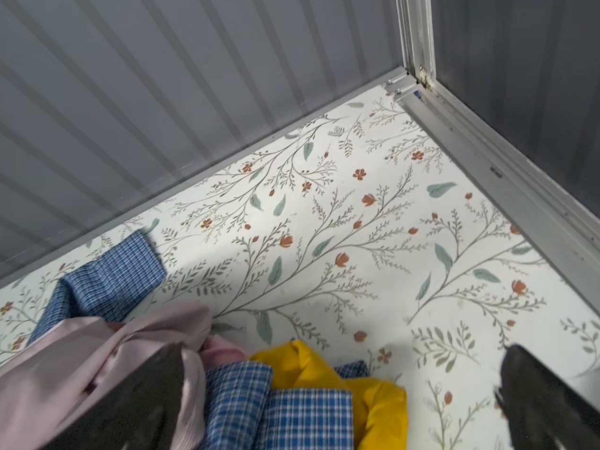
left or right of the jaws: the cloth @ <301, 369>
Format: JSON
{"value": "left"}

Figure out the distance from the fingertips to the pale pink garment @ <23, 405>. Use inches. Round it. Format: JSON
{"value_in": 9}

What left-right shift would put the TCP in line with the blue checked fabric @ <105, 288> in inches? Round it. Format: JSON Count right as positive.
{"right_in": -11}

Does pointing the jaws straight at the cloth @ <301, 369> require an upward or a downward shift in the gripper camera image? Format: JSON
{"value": "down"}

